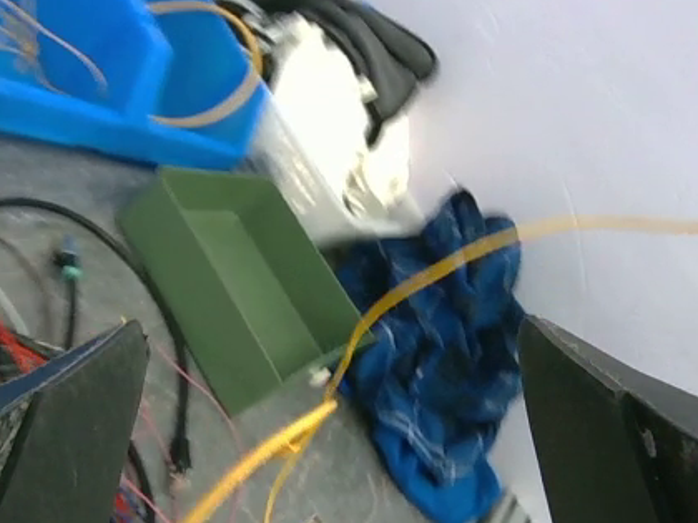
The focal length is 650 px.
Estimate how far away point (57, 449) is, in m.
0.103
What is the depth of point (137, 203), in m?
0.516
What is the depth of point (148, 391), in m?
0.445
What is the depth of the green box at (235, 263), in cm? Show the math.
Actual size ≈ 21.4 cm
Endpoints: (181, 170), (300, 376)
Apparent size = √((300 − 181)² + (376 − 170)²) = 238 px
Depth = focal length × actual size / apparent size = 650 × 21.4 / 238 = 58.4 cm
